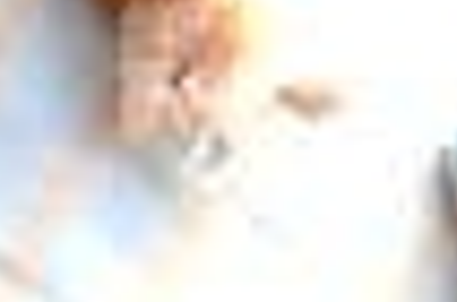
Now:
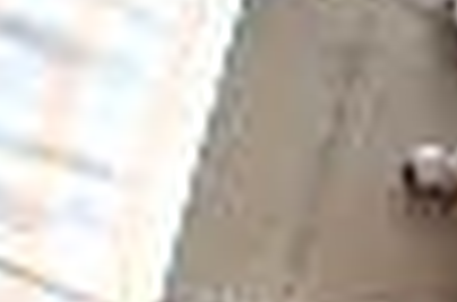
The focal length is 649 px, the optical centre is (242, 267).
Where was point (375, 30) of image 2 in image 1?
out of view
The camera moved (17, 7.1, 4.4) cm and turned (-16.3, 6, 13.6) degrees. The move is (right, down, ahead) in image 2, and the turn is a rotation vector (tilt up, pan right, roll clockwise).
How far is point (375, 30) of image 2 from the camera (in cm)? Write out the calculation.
Match in image 1: out of view, so can't triangulate
Depth ≈ 138.3 cm
